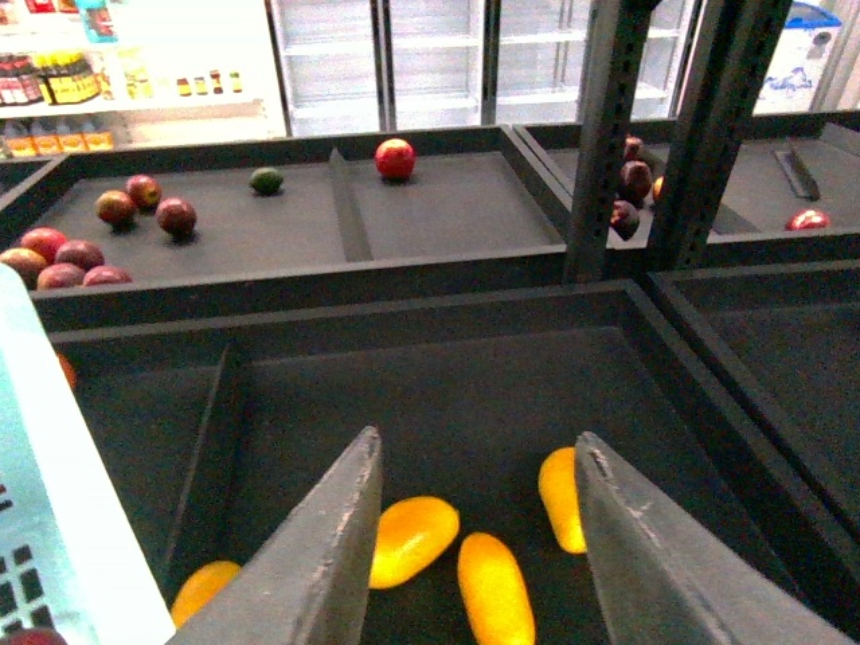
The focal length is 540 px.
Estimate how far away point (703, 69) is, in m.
0.657
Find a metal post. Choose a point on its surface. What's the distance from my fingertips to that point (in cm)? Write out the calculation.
Where the fingertips would meet: at (472, 449), depth ≈ 10.0 cm
Metal post: at (742, 30), depth ≈ 62.0 cm
Ahead = object depth - fingertip depth = 62.0 - 10.0 = 52.0 cm
Right of the fingertips ≈ 35.7 cm
Down from the fingertips ≈ -37.2 cm
Straight-line distance = √(ahead² + right² + down²) = √(52.0² + 35.7² + (-37.2)²) = 73.2 cm
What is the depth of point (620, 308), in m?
0.822
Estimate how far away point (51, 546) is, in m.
0.363
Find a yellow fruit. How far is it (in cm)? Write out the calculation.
Position in the image: (493, 590)
Edge pixels: (464, 600), (525, 582)
Apparent size = √((525 - 464)² + (600 - 582)²) = 64 px
Real size ≈ 5.7 cm
Distance from the camera = focal length · real size / apparent size = 540 · 5.7 / 64 = 48.1 cm
